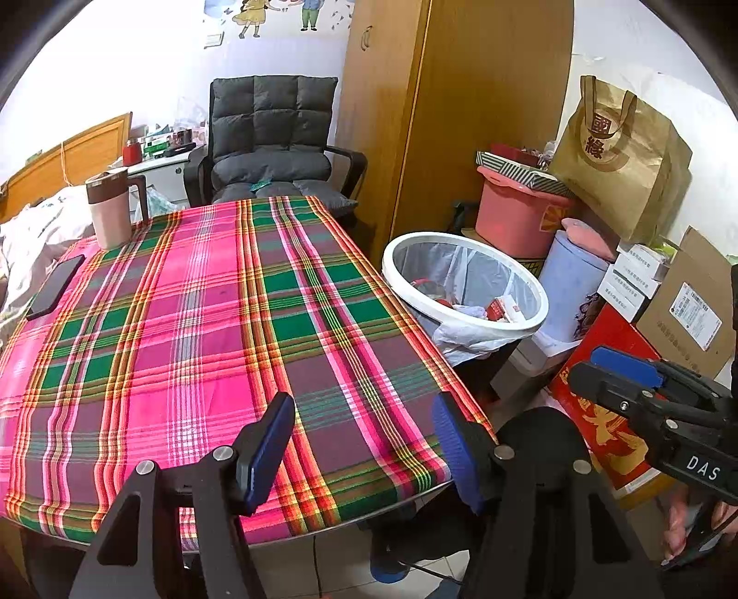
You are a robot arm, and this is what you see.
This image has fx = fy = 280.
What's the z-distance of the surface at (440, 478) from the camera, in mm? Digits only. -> 160
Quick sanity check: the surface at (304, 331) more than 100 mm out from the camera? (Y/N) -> Y
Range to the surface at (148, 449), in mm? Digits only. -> 141
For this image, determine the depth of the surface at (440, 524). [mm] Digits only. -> 308
